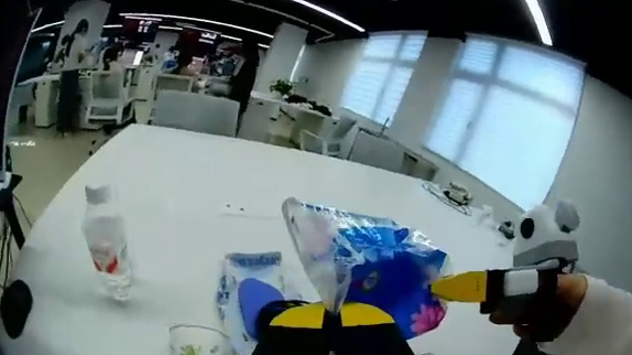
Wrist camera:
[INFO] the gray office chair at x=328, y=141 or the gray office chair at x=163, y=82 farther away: the gray office chair at x=328, y=141
